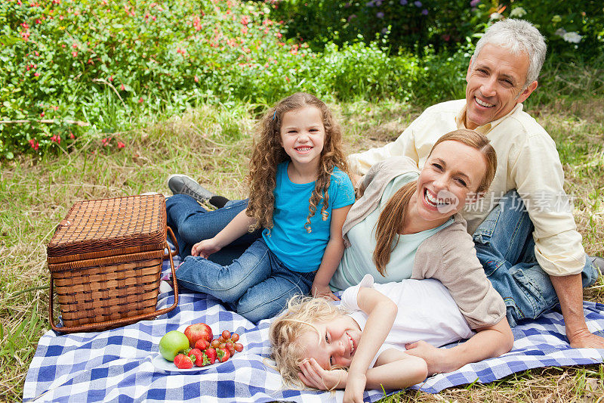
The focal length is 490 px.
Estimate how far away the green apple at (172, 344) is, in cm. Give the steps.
Opposite edges: (160, 354), (185, 335)
Real size ≈ 15.4 cm
Size in the image = √((185 − 160)² + (354 − 335)²) = 31 px
Depth = focal length × real size ÷ size in the image = 490 × 15.4 ÷ 31 = 243.4 cm
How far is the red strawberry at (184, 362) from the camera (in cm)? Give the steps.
Opposite edges: (173, 362), (193, 362)
Real size ≈ 9.6 cm
Size in the image = 193 − 173 = 20 px
Depth = focal length × real size ÷ size in the image = 490 × 9.6 ÷ 20 = 235.2 cm
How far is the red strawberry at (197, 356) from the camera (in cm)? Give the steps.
Opposite edges: (191, 349), (202, 366)
Real size ≈ 10.0 cm
Size in the image = √((202 − 191)² + (366 − 349)²) = 20 px
Depth = focal length × real size ÷ size in the image = 490 × 10.0 ÷ 20 = 245.0 cm
